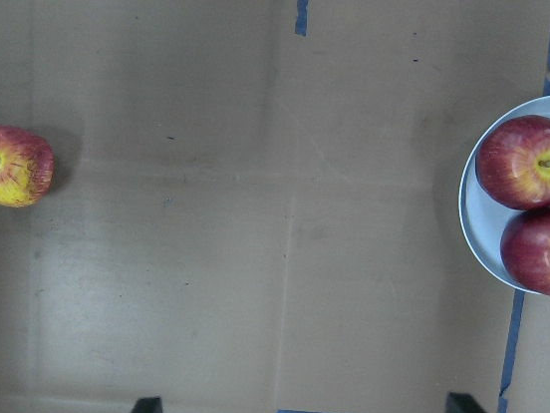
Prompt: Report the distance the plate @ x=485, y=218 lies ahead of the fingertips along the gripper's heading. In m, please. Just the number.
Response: 0.283

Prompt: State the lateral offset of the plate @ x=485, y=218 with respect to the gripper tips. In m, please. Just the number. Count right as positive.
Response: 0.191

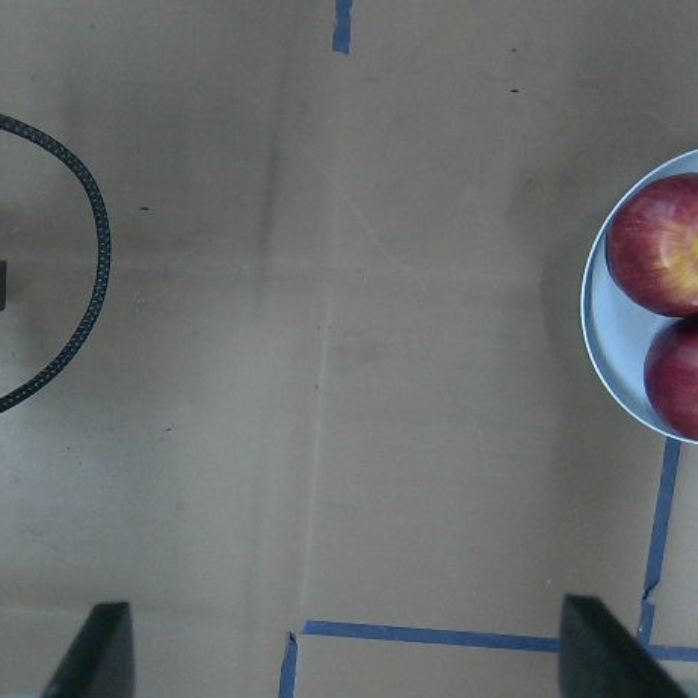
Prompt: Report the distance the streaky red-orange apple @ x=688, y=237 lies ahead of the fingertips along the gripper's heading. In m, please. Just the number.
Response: 0.219

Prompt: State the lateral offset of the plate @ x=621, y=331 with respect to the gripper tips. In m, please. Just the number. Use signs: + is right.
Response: 0.192

